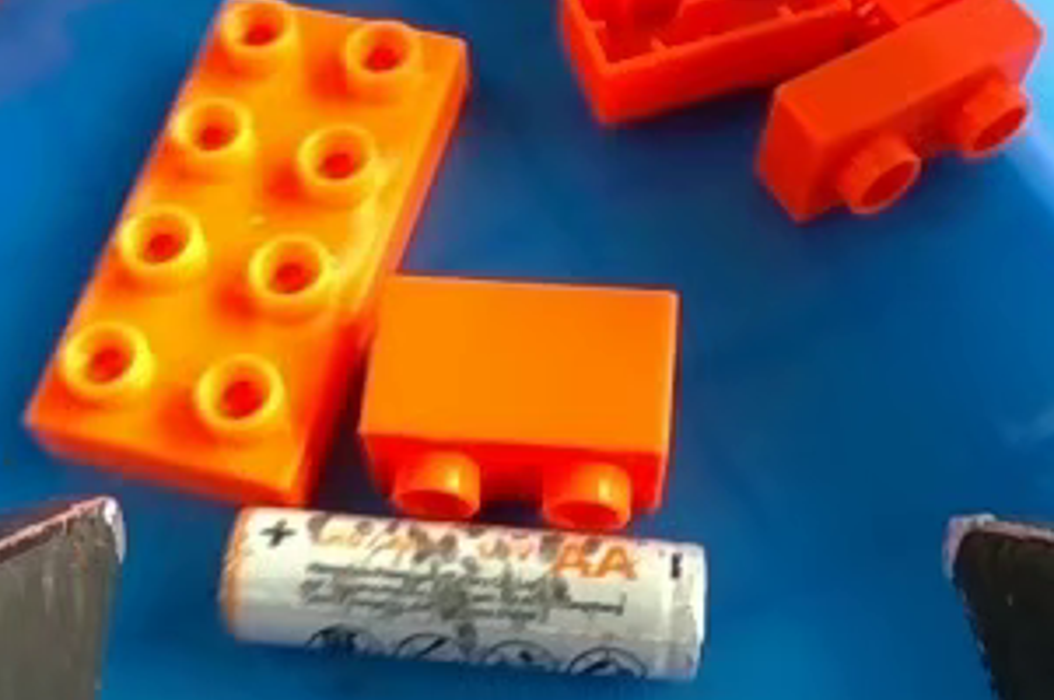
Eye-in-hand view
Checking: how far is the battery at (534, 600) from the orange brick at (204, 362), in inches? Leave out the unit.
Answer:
1.7
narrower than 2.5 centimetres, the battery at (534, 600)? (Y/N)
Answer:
Y.
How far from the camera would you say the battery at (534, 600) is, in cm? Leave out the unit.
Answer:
12.6
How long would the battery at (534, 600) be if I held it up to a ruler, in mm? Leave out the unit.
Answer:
45
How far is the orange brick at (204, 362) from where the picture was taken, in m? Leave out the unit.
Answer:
0.142
